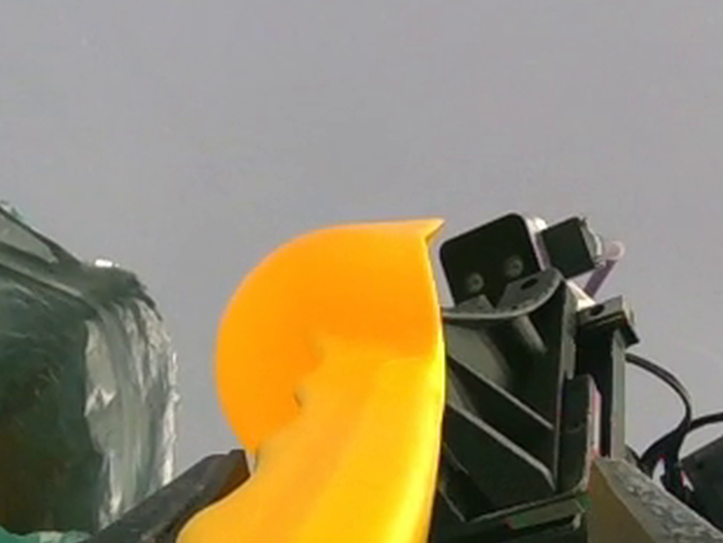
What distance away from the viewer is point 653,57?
27.29 inches

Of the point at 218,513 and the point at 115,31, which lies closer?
the point at 218,513

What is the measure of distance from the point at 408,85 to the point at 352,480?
2.054 feet

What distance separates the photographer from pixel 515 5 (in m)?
0.71

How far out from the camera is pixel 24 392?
1.391 feet

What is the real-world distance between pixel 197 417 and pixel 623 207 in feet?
1.17

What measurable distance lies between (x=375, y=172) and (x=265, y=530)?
2.096ft

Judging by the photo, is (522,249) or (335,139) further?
(335,139)

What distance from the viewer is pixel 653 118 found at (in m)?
0.70

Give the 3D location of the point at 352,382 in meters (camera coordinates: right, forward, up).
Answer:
(-0.001, 0.160, -0.018)

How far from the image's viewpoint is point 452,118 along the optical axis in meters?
0.72

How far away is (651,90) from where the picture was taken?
696 mm

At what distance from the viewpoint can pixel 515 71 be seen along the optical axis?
2.331 feet

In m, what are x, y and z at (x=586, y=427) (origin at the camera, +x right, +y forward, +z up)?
(0.070, 0.305, -0.048)

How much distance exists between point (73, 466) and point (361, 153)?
39.2 centimetres

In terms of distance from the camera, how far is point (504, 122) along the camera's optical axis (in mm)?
716

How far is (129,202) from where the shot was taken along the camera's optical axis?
0.77m

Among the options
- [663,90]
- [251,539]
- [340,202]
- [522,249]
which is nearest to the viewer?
[251,539]

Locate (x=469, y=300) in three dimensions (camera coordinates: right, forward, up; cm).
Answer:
(4.4, 40.3, -1.2)

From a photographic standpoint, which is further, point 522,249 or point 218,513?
point 522,249

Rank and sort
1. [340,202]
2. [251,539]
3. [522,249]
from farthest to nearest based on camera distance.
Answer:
[340,202] → [522,249] → [251,539]
